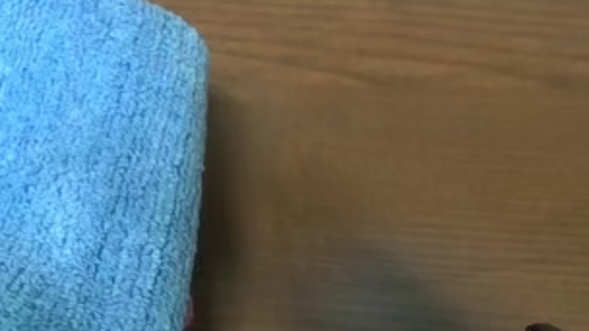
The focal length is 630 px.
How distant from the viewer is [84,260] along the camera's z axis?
0.155 metres

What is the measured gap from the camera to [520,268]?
253 millimetres

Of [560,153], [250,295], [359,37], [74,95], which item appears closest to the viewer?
[74,95]

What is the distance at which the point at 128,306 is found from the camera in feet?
0.501

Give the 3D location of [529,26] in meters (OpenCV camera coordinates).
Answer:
(0.122, -0.074, 0.347)

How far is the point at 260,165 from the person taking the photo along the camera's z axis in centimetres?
27.8

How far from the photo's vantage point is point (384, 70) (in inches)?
12.63

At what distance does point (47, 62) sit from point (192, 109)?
1.83 inches

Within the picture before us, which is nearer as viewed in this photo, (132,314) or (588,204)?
(132,314)

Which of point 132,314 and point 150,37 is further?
point 150,37

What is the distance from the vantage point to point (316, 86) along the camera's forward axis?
31.2cm

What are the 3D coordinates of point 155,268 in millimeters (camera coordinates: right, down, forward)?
(-36, 26, 161)

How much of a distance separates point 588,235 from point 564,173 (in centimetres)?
3.1

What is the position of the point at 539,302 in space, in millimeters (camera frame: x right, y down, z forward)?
(87, 49, 243)

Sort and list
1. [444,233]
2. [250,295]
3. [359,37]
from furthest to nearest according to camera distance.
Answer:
[359,37] > [444,233] > [250,295]

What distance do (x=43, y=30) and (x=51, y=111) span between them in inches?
1.15

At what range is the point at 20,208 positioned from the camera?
15.7cm

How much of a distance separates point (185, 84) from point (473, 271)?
0.132 meters

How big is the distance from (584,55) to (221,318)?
22.8 centimetres

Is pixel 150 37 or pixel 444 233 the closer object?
pixel 150 37

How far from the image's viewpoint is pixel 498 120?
30.2 cm

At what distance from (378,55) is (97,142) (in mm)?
190

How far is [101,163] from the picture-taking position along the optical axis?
17.0cm
